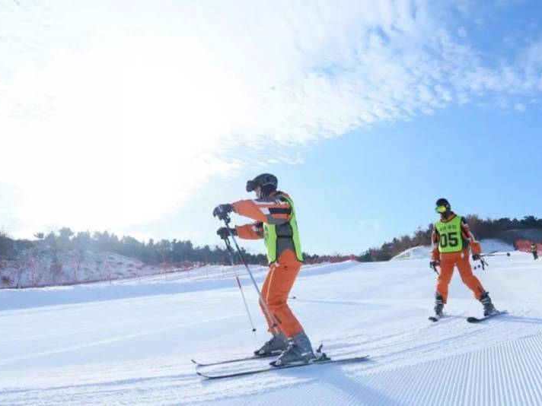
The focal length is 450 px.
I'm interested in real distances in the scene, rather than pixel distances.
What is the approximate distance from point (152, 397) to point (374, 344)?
265 cm

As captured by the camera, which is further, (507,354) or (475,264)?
(475,264)

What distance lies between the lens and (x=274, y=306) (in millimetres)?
4375

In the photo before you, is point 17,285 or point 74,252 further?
point 74,252

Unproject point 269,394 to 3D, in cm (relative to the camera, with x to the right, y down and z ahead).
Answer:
(-1, 132, 312)

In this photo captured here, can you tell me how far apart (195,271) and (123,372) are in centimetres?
3233

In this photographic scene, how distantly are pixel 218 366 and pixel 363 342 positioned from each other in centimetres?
177

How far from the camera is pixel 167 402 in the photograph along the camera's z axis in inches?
120

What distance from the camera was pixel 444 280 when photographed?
7.02 m

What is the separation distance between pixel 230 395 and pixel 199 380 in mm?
644

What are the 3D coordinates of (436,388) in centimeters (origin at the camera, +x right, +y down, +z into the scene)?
(109, 123, 300)

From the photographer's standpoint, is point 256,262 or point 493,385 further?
point 256,262

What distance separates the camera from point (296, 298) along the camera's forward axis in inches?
481

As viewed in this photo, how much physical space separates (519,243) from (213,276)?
31.1 m

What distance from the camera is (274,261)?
14.6ft

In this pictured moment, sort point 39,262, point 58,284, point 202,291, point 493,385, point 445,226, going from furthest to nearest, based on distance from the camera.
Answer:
point 39,262, point 58,284, point 202,291, point 445,226, point 493,385

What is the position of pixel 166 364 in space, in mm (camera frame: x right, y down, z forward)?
(-1069, 1654, 4622)

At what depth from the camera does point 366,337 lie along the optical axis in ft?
18.1

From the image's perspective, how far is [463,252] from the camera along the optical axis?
6927 mm

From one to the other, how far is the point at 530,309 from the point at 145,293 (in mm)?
17294

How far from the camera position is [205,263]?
49.1 m

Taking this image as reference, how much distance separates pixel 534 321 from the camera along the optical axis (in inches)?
220

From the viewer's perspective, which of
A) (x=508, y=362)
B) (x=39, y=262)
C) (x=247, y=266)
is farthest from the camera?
(x=39, y=262)
